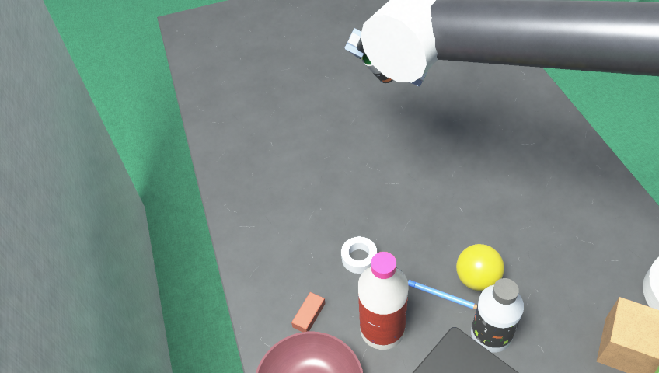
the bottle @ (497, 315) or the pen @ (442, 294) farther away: The pen.
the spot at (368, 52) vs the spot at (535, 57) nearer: The spot at (535, 57).
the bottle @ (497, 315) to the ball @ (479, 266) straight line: 97 mm.
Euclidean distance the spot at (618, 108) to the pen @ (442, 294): 1376 mm.
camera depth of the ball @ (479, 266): 852 mm.
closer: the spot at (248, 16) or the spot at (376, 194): The spot at (376, 194).
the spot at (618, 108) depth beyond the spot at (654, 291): 1118 mm.
